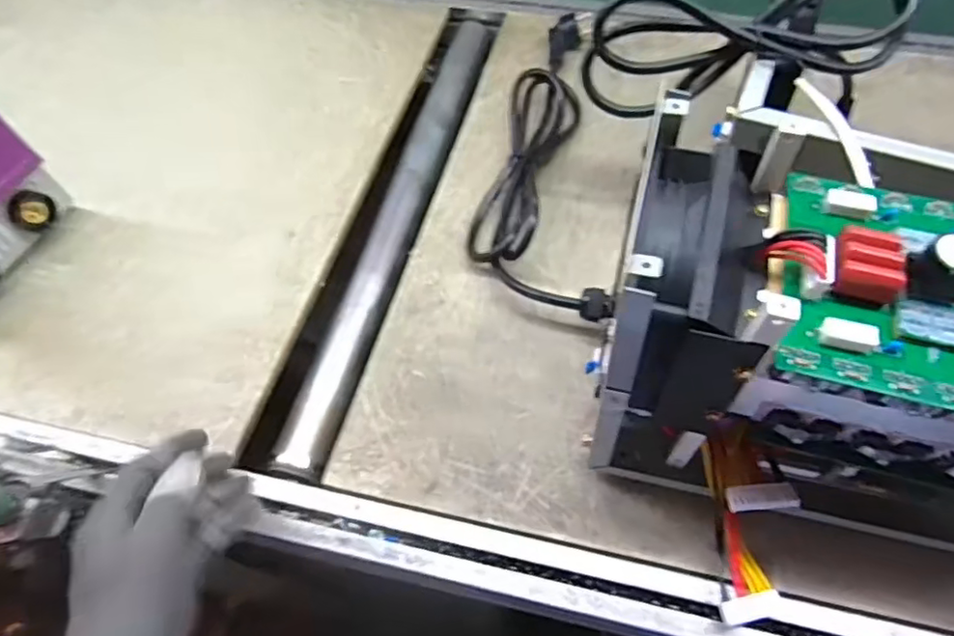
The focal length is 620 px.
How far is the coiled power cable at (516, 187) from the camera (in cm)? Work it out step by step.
Edges: (562, 14), (598, 322)
Physical size ≈ 30.4 cm
Size in pixels = √((598 - 562)² + (322 - 14)²) = 310 px
Depth = focal length × physical size / size in pixels = 620 × 30.4 / 310 = 60.8 cm
